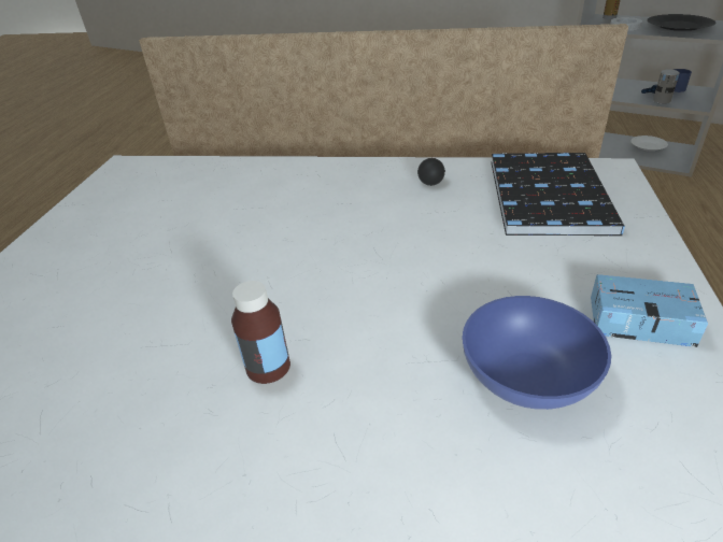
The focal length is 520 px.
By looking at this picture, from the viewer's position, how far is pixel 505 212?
2.360 ft

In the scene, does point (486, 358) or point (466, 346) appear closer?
point (466, 346)

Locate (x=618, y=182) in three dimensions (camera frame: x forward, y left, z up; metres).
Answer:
(0.796, -0.393, 0.135)

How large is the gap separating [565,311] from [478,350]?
0.313 feet

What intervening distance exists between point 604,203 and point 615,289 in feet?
0.705

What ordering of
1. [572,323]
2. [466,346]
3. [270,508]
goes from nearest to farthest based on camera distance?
[270,508]
[466,346]
[572,323]

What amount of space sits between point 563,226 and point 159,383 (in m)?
0.524

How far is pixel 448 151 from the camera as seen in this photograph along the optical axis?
1132 millimetres

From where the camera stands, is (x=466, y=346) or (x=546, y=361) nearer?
(x=466, y=346)

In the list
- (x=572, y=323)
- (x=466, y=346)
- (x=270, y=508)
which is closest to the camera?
(x=270, y=508)

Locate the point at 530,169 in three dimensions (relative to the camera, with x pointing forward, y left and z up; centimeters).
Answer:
(81.3, -26.4, 15.8)

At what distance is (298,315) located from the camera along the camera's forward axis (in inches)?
23.72

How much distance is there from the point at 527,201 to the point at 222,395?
485 millimetres

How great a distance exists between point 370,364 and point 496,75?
72.7 centimetres

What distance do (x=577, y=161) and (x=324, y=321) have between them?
502mm

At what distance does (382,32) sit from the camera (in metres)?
1.008

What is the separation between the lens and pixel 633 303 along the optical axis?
53.2 cm

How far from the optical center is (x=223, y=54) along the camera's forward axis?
107.5 cm

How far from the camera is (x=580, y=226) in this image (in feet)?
2.247

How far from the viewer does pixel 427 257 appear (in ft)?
2.214

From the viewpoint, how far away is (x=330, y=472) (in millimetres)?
443

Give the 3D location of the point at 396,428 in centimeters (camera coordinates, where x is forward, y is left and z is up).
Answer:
(47.3, -3.2, -14.2)
